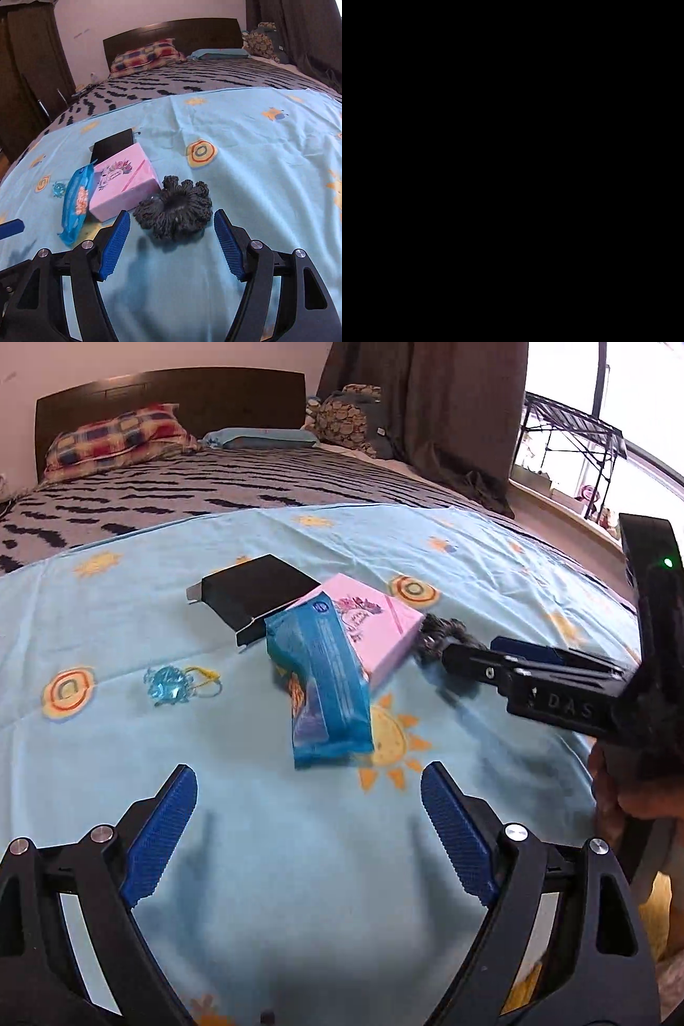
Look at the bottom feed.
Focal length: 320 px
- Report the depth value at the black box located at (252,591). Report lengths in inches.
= 8.8
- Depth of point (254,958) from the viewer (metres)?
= 0.087
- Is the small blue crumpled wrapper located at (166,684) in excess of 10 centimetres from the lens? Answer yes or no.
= yes
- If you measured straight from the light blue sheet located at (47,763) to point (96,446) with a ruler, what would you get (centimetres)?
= 138.0
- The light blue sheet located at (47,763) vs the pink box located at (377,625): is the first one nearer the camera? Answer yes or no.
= yes
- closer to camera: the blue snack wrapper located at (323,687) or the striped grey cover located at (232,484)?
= blue snack wrapper
